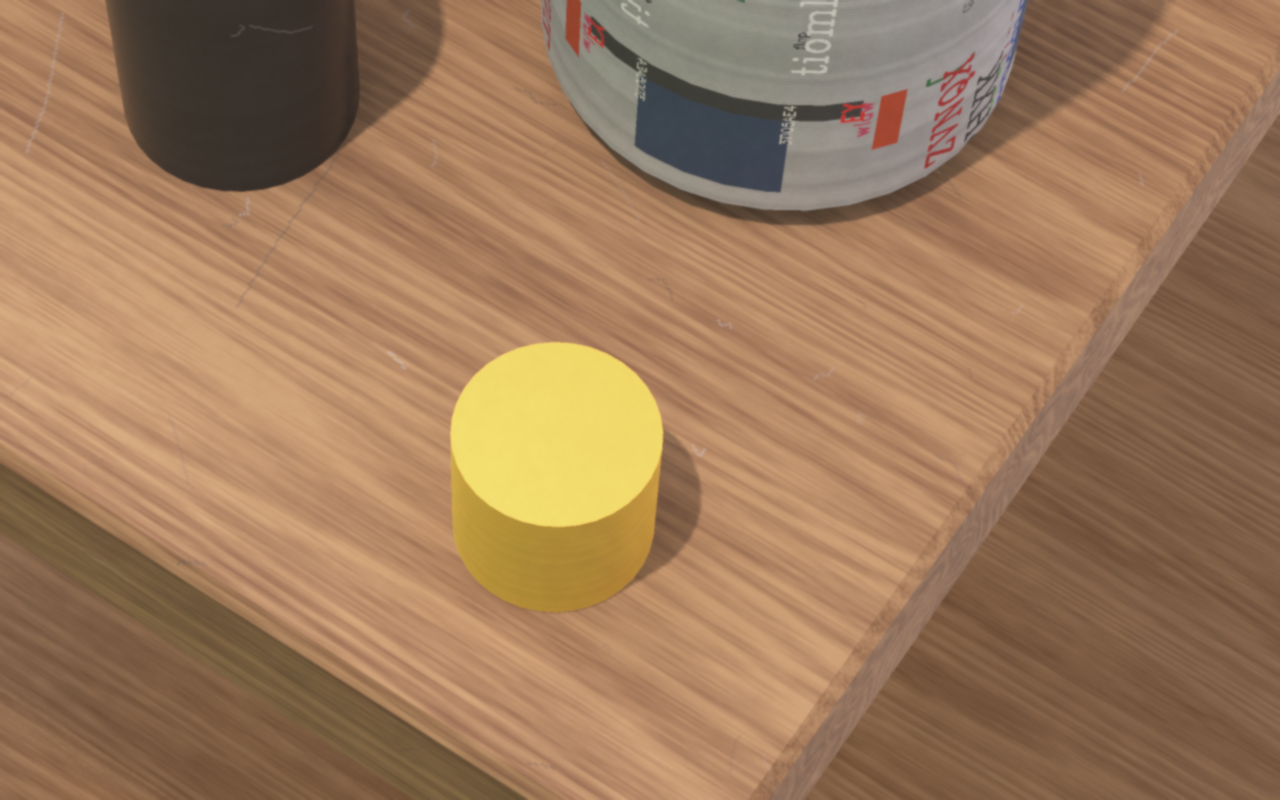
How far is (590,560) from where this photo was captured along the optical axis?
429 mm

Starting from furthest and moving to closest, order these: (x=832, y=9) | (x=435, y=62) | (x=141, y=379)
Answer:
(x=435, y=62)
(x=141, y=379)
(x=832, y=9)

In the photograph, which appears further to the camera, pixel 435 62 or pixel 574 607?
pixel 435 62

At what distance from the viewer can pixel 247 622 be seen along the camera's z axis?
442mm

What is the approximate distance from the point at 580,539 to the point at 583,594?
17mm

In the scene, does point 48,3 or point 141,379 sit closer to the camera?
point 141,379

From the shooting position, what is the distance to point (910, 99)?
0.452m

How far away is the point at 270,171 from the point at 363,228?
1.6 centimetres

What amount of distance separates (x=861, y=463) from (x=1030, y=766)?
90.7 centimetres

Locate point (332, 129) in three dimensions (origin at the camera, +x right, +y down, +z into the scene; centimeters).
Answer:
(-4.6, -4.0, 47.3)

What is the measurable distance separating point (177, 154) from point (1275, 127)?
111.3 centimetres

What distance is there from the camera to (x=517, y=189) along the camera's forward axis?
0.477m

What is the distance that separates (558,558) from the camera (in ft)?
1.401

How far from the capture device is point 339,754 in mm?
1330

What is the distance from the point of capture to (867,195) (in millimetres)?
470

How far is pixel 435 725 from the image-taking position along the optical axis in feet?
1.420

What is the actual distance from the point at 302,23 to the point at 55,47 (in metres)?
0.059

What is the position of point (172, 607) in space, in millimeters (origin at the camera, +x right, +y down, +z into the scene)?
(-67, 30, 455)

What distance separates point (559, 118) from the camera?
0.484 metres

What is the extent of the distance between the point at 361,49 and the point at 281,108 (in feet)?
0.108

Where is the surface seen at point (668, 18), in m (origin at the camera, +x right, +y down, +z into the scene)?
(0.004, -0.053, 0.438)

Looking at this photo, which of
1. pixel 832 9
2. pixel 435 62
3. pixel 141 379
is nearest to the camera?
pixel 832 9
